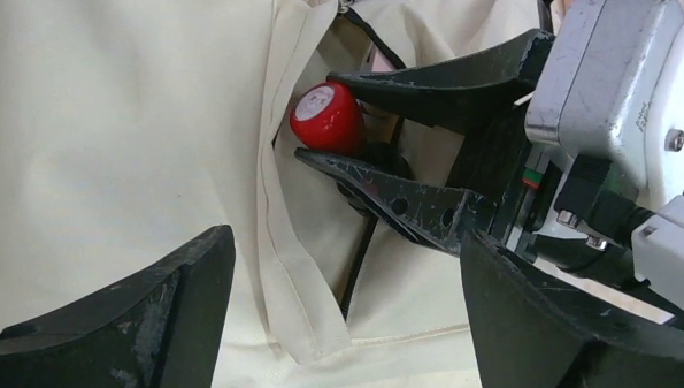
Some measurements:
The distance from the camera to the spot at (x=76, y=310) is 3 inches.
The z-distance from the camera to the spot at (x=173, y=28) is 11 inches.
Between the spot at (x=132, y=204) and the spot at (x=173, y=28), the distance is 4 inches.
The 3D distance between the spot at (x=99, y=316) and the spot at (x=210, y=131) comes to 8 inches.
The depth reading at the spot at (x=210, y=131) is 11 inches.
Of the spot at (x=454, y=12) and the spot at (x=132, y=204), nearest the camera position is the spot at (x=132, y=204).
